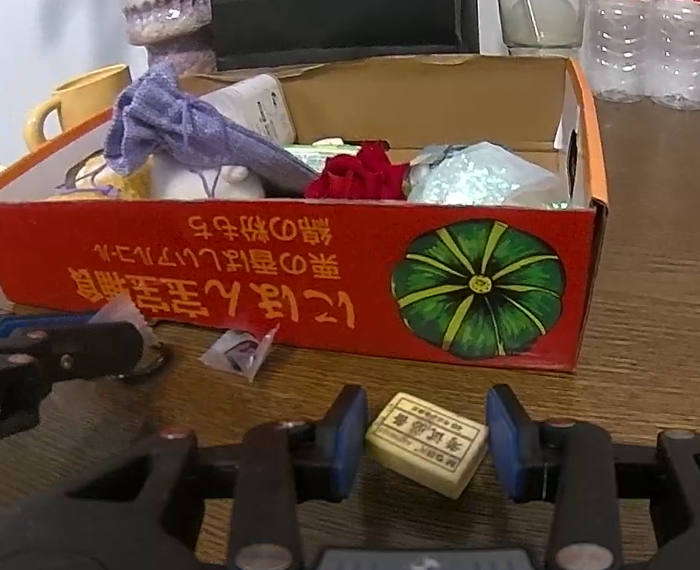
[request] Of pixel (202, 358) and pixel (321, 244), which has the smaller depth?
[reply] Pixel (321, 244)
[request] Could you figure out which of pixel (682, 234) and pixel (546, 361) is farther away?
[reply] Pixel (682, 234)
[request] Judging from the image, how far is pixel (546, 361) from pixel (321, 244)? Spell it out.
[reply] Nine centimetres
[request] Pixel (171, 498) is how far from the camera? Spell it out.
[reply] Seven centimetres
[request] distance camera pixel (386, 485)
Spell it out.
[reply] Seventeen centimetres
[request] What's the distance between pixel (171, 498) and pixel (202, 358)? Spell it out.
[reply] Sixteen centimetres
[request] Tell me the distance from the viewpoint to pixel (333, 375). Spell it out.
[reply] Twenty-one centimetres
